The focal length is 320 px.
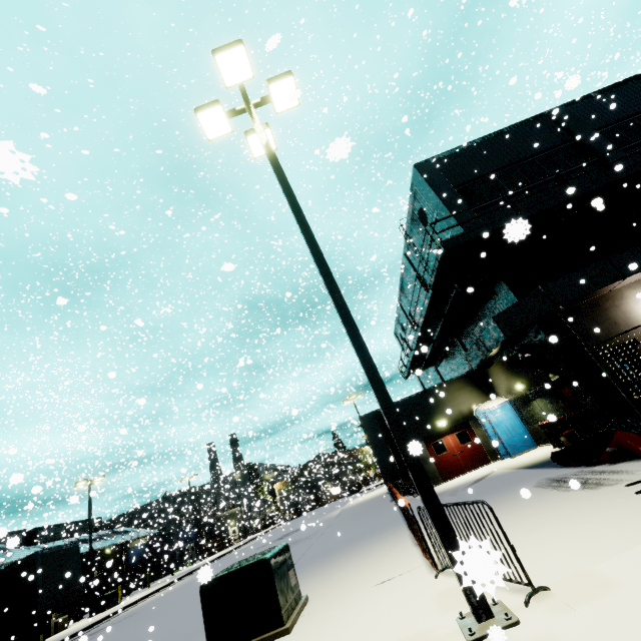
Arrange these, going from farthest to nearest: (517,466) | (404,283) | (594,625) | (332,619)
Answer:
(404,283) > (517,466) > (332,619) > (594,625)

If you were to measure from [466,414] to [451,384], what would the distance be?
1.95 metres

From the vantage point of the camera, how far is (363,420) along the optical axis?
20.1m

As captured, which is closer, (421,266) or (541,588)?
(541,588)

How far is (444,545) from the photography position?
11.4 feet

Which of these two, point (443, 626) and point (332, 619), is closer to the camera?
point (443, 626)

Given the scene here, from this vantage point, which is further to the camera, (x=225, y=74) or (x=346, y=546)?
(x=346, y=546)

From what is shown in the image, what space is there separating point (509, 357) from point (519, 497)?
9.65 meters

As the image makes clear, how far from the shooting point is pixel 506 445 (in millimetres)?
16672

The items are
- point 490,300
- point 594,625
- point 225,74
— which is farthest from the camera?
point 490,300

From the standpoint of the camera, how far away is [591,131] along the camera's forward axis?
656 inches

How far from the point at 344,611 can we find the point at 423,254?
20.2 metres

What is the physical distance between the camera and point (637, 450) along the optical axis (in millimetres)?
7086

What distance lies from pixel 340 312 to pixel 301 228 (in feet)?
6.00

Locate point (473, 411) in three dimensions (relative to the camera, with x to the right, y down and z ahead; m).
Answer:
(9.29, 5.51, 19.50)

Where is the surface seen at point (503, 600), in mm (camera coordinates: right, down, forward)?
(2001, 3064, 3508)

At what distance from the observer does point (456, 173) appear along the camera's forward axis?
17.2 metres

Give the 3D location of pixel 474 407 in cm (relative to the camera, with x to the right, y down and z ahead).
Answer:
(940, 530, 1959)

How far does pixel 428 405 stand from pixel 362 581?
49.5 feet

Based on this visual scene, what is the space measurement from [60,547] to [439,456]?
2203 centimetres

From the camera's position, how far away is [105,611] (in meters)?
24.4

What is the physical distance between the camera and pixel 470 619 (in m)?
3.32

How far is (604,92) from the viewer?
18.0 m
